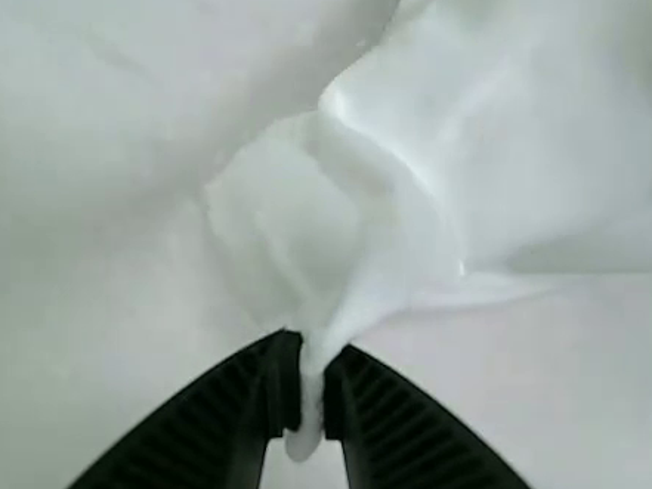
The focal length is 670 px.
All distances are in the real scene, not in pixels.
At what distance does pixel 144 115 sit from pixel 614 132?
13.6cm

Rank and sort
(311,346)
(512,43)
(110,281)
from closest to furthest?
(311,346), (512,43), (110,281)

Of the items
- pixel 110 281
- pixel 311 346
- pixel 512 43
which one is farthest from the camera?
pixel 110 281

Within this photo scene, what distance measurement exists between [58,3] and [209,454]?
0.490 feet

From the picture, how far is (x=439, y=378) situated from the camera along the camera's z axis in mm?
215

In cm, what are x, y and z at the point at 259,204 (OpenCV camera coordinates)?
(-2.0, -1.2, 19.8)

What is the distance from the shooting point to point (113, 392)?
9.02 inches

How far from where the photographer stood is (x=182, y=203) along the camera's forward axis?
0.21 m

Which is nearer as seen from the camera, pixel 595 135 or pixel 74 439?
pixel 595 135

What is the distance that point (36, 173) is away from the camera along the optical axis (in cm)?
20.9

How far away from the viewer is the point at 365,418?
0.11 m

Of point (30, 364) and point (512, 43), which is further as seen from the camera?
point (30, 364)

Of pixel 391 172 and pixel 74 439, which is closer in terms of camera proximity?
pixel 391 172

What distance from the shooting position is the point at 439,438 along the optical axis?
0.335 ft

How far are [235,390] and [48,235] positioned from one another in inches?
4.96

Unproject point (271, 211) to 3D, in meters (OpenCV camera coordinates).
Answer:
(-0.016, -0.010, 0.196)

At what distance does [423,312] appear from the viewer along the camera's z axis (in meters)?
0.21

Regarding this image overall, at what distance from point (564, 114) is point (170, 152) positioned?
11.4 cm

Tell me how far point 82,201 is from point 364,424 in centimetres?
13.7

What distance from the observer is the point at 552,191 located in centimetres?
18.6

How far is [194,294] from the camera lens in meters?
0.21

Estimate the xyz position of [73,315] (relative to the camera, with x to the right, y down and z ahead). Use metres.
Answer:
(-0.083, 0.023, 0.222)

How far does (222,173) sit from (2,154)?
0.07 m
